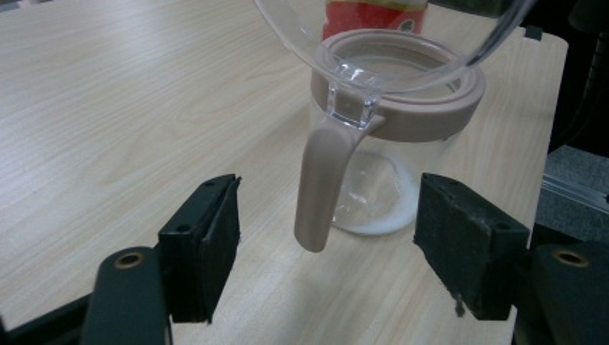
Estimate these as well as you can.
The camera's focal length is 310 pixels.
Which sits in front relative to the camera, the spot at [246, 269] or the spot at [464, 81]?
The spot at [464, 81]
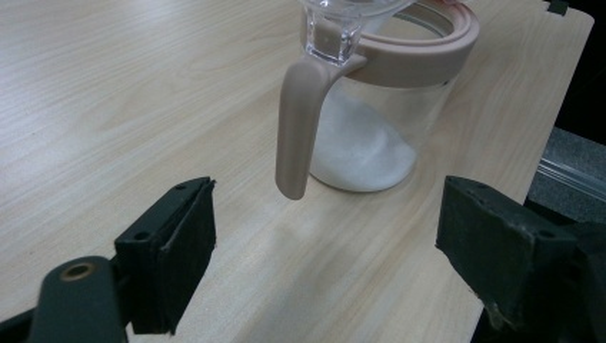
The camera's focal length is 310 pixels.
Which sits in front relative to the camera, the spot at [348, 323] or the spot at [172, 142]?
The spot at [348, 323]
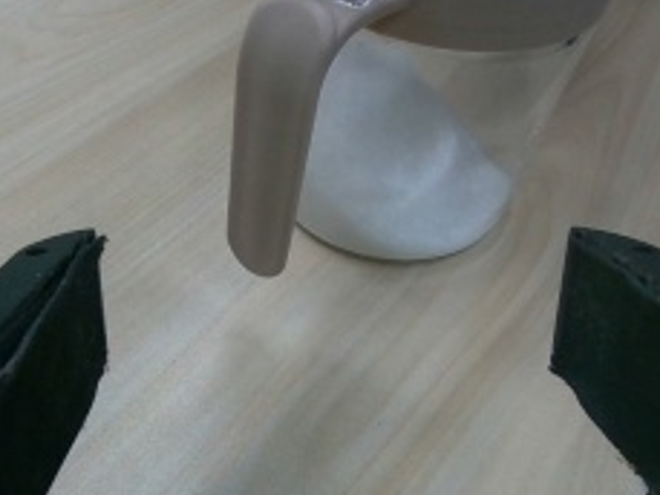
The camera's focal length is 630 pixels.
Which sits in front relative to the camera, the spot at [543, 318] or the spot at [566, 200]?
The spot at [543, 318]
